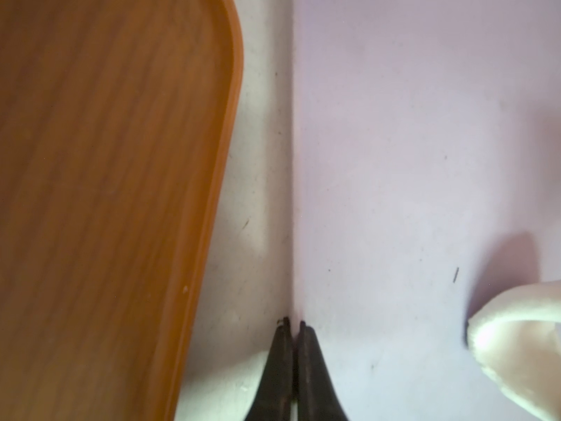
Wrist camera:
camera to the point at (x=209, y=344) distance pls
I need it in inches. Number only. 3.7
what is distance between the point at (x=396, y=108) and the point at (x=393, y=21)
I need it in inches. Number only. 1.2
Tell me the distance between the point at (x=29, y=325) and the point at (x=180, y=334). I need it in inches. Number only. 1.6
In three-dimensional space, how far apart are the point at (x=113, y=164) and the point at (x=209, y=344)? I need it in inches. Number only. 2.7
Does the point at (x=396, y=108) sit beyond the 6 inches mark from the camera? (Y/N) N.
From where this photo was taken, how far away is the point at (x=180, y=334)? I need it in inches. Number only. 3.4
